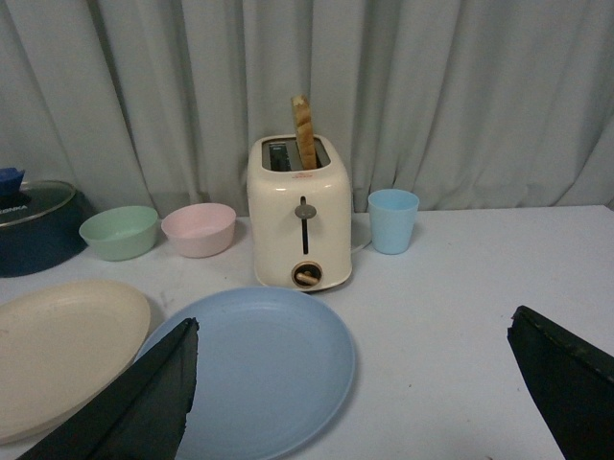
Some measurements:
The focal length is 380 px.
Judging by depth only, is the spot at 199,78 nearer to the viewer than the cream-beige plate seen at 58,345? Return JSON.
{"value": false}
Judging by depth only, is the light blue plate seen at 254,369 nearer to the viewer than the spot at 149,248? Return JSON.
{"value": true}
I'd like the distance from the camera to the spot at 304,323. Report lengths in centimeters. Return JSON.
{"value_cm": 46.2}
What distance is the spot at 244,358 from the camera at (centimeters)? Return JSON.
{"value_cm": 42.1}
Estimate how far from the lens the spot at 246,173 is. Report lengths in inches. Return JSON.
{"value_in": 25.7}
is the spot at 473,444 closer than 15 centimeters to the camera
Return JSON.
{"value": false}
